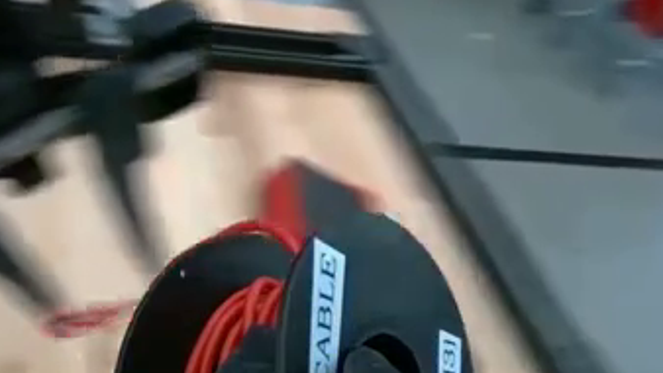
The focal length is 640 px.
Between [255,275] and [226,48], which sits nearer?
[255,275]

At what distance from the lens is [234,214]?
0.568m

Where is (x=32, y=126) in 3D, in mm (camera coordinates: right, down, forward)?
(-119, -24, 243)

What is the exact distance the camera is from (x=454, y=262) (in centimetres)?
62.0

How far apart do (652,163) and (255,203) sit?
8.178ft

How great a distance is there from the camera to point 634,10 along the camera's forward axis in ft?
10.164

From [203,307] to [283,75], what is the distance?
664 millimetres

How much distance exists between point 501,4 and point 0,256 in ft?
11.571

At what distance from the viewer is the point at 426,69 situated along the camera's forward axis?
106.29 inches

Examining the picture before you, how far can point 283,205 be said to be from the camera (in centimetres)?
54.6

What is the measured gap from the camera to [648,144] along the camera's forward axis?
2.818 meters

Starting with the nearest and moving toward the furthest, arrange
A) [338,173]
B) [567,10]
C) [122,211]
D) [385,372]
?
[385,372]
[122,211]
[338,173]
[567,10]

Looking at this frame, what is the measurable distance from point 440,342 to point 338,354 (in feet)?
0.119

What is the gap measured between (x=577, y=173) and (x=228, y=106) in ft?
6.651

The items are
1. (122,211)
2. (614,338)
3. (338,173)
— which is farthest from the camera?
(614,338)

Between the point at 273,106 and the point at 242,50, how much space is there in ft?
0.298

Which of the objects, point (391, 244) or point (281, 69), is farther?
point (281, 69)

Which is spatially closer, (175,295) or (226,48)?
(175,295)

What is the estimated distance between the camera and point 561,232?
2.151 m

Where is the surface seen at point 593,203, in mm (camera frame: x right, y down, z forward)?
(897, 65, 2342)

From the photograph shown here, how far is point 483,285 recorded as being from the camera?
0.610m

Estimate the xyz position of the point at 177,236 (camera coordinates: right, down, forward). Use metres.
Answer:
(-0.131, 0.042, 0.525)

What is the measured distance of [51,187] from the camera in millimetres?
518
